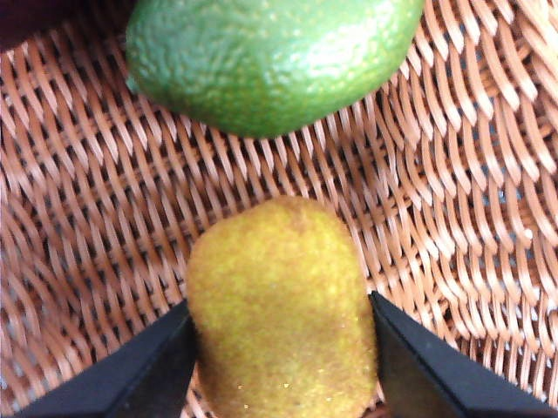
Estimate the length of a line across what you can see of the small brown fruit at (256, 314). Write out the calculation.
Real size ≈ 4.7 cm
Edges: (195, 323), (368, 300)
Apparent size = √((368 - 195)² + (323 - 300)²) = 175 px
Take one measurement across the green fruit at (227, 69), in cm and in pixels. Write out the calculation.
Real size ≈ 7.3 cm
Edges: (128, 69), (397, 69)
Apparent size = 397 - 128 = 269 px
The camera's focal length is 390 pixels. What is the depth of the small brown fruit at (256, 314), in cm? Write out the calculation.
Distance = focal length × real size / apparent size = 390 × 4.7 / 175 = 10.5 cm
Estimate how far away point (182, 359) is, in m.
0.103
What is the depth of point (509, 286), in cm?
13.0
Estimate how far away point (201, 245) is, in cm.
10.6
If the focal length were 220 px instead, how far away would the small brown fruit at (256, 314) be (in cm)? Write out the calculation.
Distance = focal length × real size / apparent size = 220 × 4.7 / 175 = 5.9 cm
